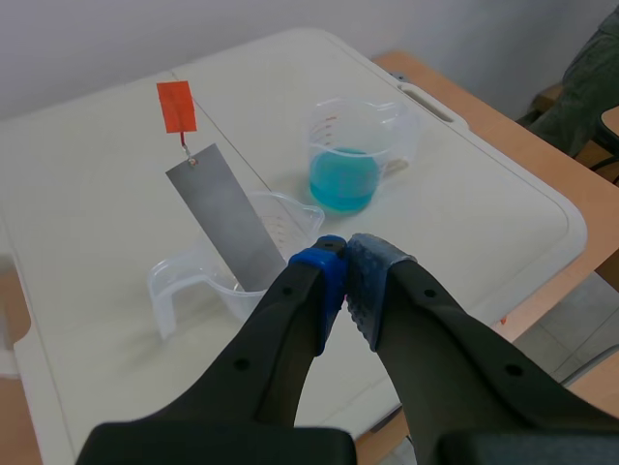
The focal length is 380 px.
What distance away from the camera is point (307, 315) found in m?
0.079

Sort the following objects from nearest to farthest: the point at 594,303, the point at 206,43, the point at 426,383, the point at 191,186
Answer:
the point at 426,383
the point at 191,186
the point at 206,43
the point at 594,303

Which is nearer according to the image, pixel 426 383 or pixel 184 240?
pixel 426 383

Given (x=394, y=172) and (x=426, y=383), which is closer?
(x=426, y=383)

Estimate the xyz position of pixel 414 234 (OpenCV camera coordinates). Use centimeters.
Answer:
(10.4, -0.6, 38.9)

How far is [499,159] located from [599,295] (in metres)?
1.188

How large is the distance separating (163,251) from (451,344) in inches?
13.88

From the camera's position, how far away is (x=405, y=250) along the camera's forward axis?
37.8cm

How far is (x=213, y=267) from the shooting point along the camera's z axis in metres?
0.296

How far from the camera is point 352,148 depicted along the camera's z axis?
0.430 meters

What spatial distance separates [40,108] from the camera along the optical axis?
615 millimetres

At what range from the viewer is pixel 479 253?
0.376 meters

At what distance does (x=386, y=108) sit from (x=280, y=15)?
50.5 cm

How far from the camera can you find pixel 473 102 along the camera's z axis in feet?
3.234

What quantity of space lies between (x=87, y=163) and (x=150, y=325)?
0.772 feet

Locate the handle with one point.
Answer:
(176,105)

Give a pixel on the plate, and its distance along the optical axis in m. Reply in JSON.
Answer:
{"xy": [227, 218], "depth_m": 0.294}

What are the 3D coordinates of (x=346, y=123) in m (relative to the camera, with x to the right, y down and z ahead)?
(0.036, -0.125, 0.407)

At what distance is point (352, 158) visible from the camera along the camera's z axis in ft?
1.138
